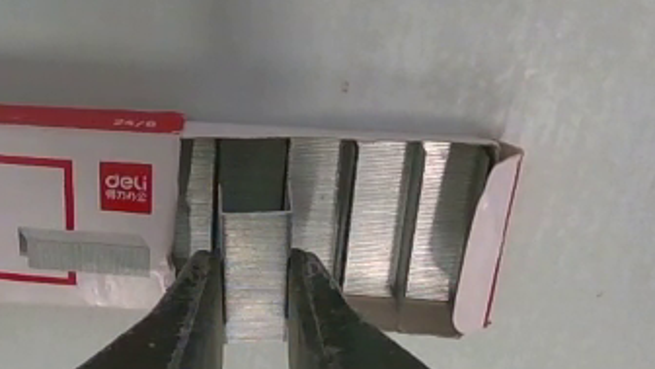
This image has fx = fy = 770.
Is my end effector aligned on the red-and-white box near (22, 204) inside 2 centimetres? no
